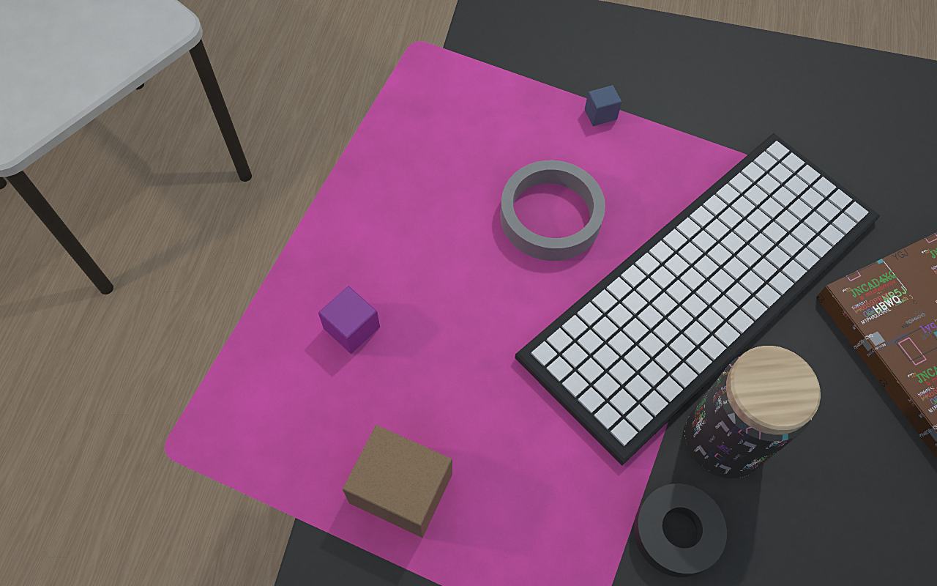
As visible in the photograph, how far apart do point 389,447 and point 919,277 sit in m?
0.501

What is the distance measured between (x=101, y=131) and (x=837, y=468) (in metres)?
1.765

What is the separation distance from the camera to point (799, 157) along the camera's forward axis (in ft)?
2.765

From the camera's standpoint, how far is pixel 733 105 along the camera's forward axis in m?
0.889

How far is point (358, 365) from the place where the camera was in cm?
75.4

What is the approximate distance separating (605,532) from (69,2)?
4.463 ft

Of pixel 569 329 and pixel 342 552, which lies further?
pixel 569 329

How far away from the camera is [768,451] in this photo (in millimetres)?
638

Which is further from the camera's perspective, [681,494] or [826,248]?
[826,248]

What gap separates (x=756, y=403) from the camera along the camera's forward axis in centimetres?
60.5

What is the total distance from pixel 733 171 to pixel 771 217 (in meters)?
0.060

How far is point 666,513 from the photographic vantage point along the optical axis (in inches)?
26.82

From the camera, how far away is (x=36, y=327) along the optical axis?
5.698ft

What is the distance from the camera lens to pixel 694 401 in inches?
29.29

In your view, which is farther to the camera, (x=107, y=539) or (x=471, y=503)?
(x=107, y=539)

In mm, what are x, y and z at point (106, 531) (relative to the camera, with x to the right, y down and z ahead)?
(-660, 434, 1560)

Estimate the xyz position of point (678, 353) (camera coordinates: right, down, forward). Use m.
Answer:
(0.183, 0.053, 0.745)

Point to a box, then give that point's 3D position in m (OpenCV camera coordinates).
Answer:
(398, 480), at (-0.054, 0.144, 0.658)
